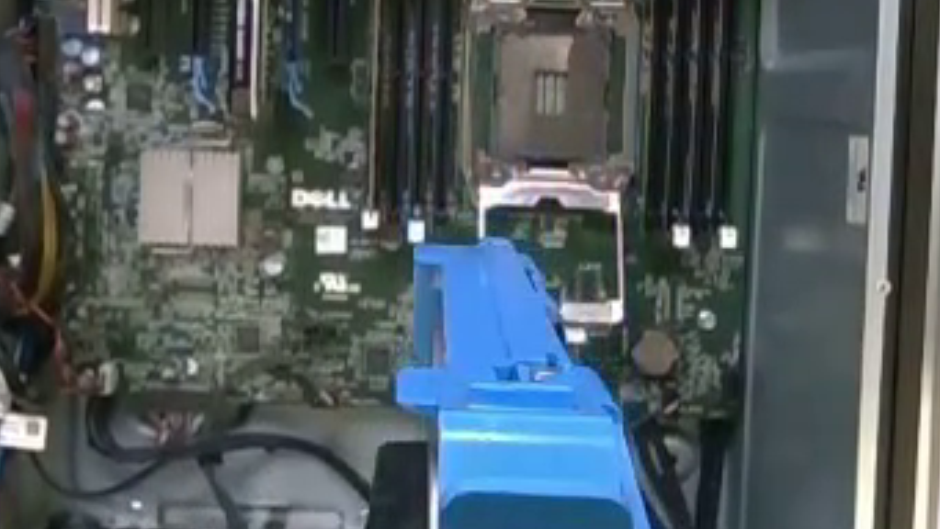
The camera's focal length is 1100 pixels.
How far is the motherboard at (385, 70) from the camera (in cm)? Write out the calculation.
Physical size ≈ 31.1 cm
Edge pixels: (56, 70), (753, 70)
Size in pixels = 753 − 56 = 697 px
Depth = focal length × physical size ÷ size in pixels = 1100 × 31.1 ÷ 697 = 49.1 cm
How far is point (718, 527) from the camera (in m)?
0.513
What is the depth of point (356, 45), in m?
0.489
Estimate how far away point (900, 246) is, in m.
0.346
